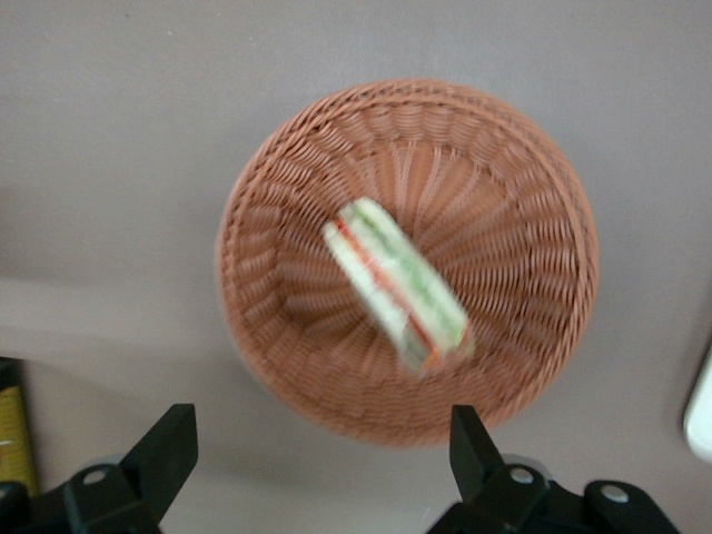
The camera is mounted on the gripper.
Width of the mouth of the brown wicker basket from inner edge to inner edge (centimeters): 27.4cm
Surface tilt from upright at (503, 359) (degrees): 36 deg
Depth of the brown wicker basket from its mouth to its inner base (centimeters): 4.7cm
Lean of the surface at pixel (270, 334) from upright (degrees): 26 deg
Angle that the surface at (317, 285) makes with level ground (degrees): 9 deg
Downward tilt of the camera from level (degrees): 74 deg
